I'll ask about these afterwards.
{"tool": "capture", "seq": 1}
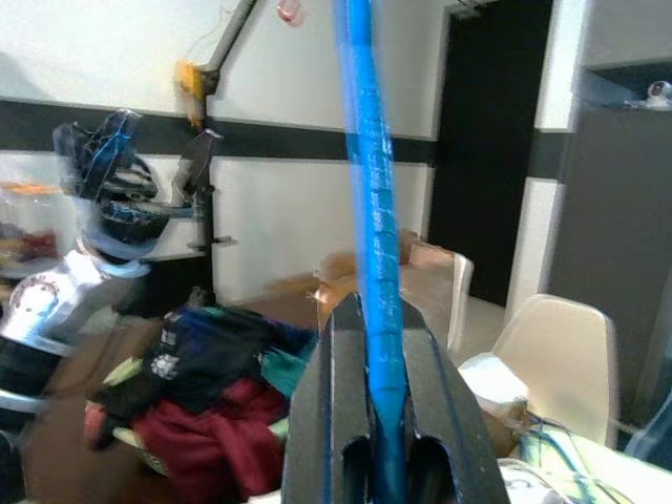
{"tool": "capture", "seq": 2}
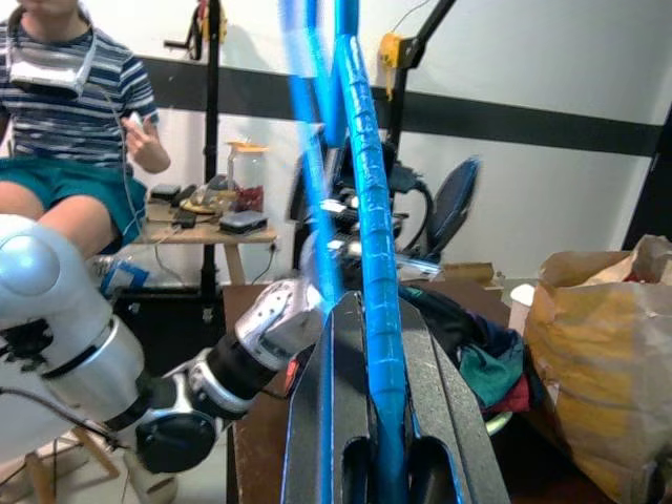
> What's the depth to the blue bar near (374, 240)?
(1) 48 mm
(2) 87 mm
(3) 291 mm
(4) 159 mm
(2) 87 mm
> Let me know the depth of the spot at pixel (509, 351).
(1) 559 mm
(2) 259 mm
(1) 559 mm
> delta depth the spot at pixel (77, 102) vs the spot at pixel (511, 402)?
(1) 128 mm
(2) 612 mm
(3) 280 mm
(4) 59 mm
(2) 612 mm
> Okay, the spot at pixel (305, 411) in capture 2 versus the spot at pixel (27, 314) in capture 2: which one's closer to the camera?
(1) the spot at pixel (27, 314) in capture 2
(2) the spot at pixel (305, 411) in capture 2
(2) the spot at pixel (305, 411) in capture 2
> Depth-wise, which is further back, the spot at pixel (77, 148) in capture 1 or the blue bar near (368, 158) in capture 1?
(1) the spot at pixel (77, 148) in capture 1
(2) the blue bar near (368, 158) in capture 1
(1) the spot at pixel (77, 148) in capture 1
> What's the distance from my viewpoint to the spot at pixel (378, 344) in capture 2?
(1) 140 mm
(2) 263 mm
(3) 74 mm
(3) 74 mm
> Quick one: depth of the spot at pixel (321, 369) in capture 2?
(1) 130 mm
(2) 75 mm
(2) 75 mm
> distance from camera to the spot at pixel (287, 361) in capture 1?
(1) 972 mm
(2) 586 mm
(2) 586 mm
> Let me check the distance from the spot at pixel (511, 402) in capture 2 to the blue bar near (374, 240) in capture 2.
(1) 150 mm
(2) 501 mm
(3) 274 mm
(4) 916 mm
(2) 501 mm
